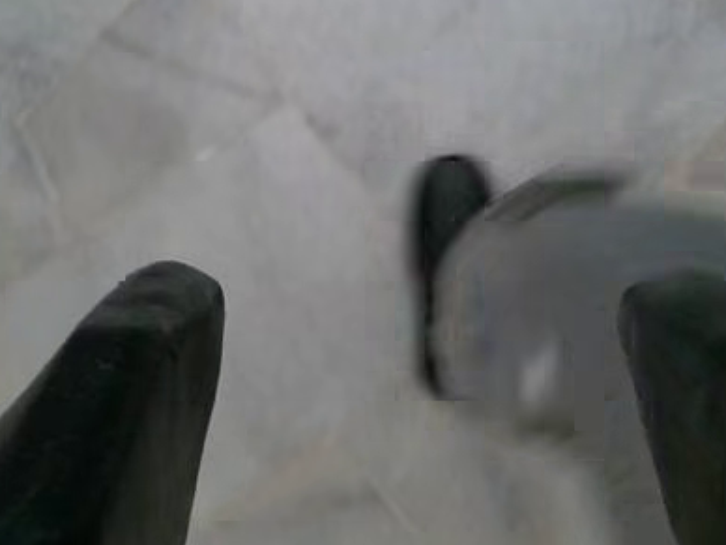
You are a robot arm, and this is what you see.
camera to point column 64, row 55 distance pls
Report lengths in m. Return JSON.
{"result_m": 0.591}
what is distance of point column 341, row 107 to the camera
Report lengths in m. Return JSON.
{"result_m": 0.591}
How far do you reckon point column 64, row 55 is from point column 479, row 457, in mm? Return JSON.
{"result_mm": 468}
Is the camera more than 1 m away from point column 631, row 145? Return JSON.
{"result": false}
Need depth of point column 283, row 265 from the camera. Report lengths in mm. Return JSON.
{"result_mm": 618}
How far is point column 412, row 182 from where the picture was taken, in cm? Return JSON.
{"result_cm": 60.0}
